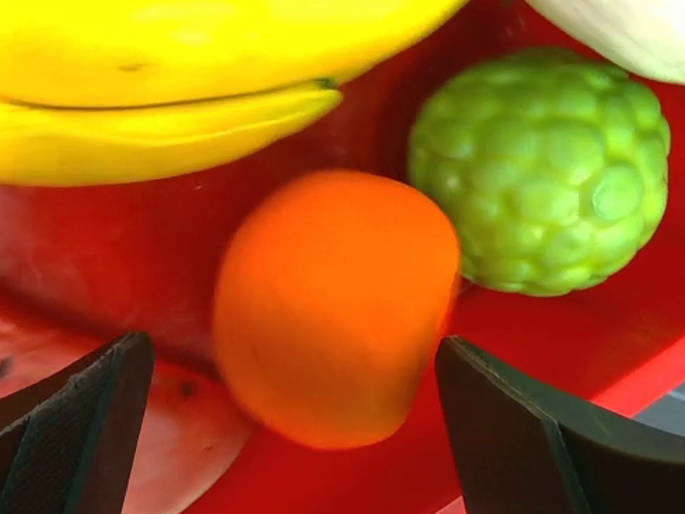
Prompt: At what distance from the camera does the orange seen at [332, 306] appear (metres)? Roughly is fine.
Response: about 0.13 metres

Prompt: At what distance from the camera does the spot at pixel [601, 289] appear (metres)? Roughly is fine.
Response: about 0.18 metres

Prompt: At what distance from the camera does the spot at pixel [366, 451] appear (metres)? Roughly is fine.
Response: about 0.16 metres

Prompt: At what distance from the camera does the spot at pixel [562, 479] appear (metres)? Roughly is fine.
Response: about 0.08 metres

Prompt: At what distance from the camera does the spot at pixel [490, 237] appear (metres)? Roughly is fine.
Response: about 0.15 metres

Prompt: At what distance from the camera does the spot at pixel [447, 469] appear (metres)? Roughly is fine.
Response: about 0.15 metres

